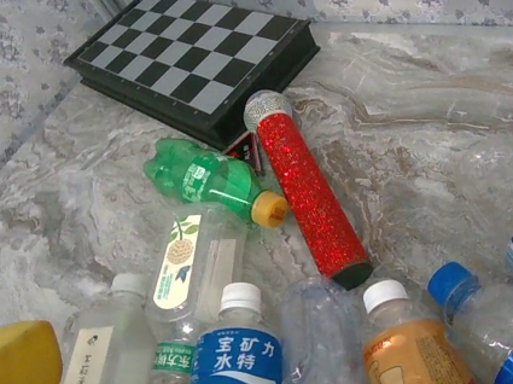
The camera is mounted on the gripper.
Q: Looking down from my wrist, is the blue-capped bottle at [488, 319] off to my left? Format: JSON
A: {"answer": false}
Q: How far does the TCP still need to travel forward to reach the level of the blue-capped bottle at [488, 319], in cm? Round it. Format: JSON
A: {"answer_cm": 15}
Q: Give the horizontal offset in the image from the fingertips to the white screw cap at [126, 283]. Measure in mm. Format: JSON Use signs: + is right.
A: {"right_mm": -139}
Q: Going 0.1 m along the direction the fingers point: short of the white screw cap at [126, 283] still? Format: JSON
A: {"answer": true}
